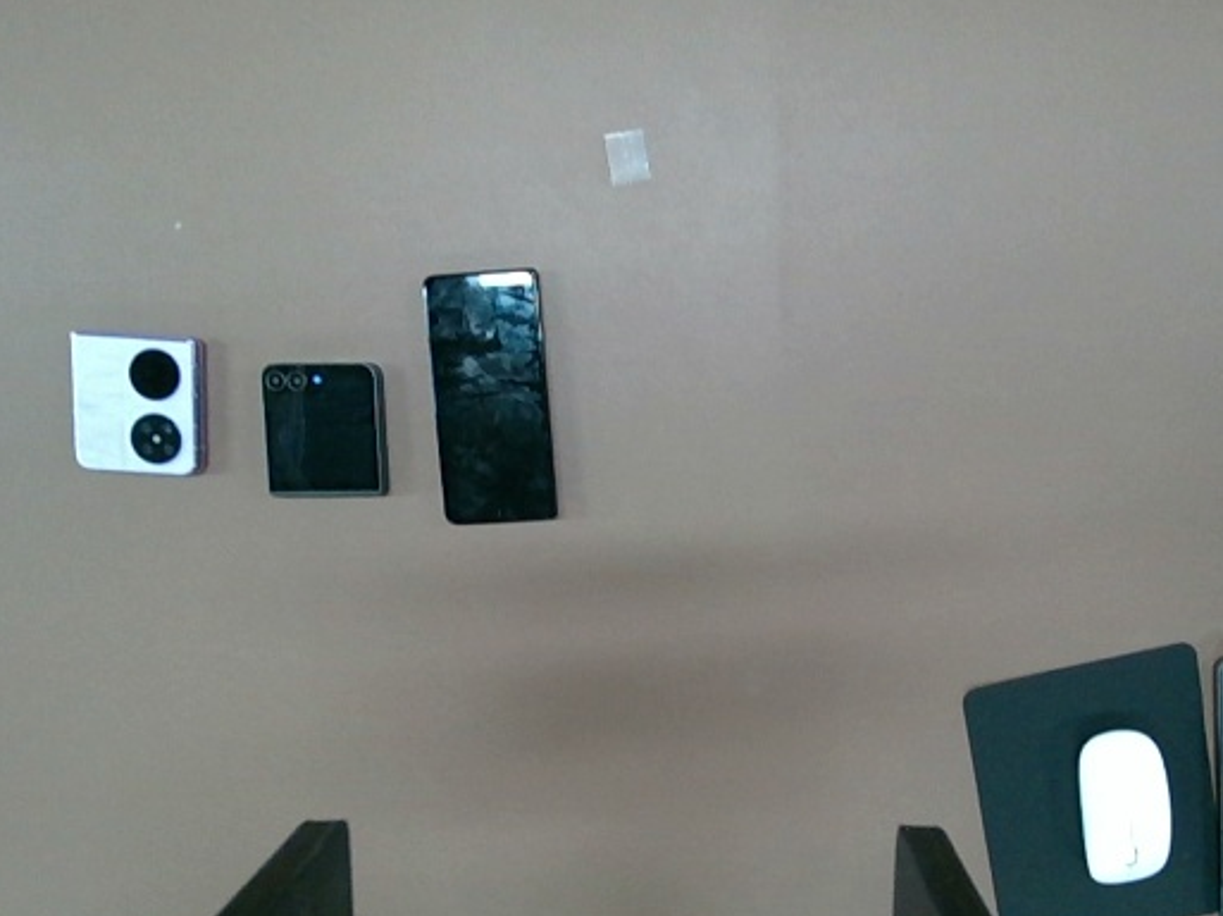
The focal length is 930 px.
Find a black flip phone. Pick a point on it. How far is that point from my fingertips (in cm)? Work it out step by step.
Where the fingertips would meet: at (626, 846), depth ≈ 16.4 cm
Black flip phone: at (482, 313), depth ≈ 57.5 cm
Forward = object depth - fingertip depth = 57.5 - 16.4 = 41.1 cm
Right of the fingertips ≈ -11.5 cm
Down from the fingertips ≈ -17.6 cm
Total distance = sqrt(forward^2 + right^2 + down^2) = sqrt(41.1^2 + (-11.5)^2 + (-17.6)^2) = 46.2 cm
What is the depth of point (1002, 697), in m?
0.624
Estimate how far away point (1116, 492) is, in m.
0.604
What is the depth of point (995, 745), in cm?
63.0
